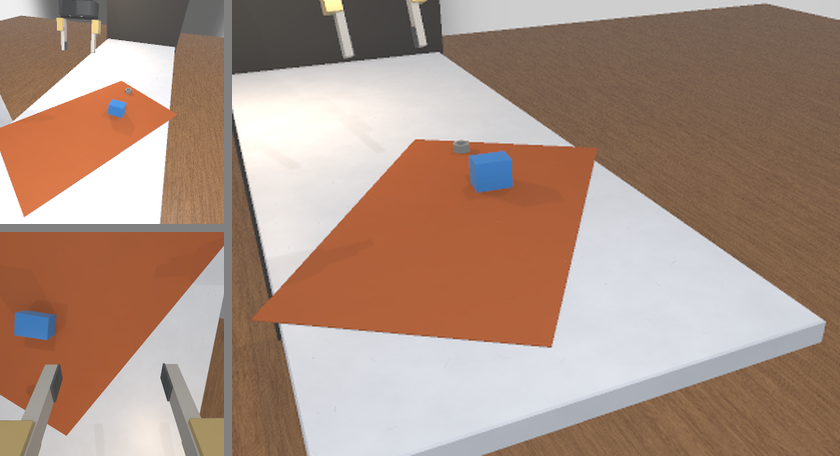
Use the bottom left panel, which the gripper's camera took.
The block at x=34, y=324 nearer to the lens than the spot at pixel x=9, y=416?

Yes.

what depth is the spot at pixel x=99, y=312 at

36.1 centimeters.

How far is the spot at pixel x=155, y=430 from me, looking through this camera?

42.1 centimeters.

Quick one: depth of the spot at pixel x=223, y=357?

115.2 centimeters.

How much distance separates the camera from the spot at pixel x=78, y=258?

33.9 centimeters.

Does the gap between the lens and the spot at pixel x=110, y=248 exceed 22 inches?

No.

